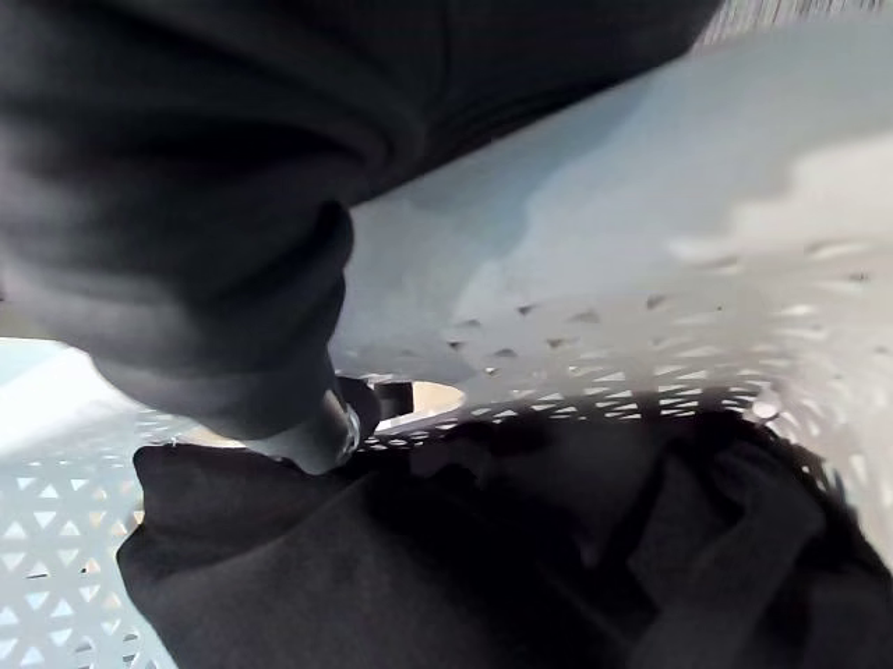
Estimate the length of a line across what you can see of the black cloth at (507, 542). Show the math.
Real size: about 25.9 cm
Opposite edges: (127, 542), (865, 542)
Size in the image = 865 - 127 = 738 px
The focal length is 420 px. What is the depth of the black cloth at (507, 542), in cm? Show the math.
Distance from the camera = focal length * real size / size in the image = 420 * 25.9 / 738 = 14.7 cm
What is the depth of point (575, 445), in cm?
16.1
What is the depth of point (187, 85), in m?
0.03
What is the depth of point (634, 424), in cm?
16.3
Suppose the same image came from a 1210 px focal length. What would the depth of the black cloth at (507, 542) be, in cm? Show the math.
Distance from the camera = focal length * real size / size in the image = 1210 * 25.9 / 738 = 42.5 cm
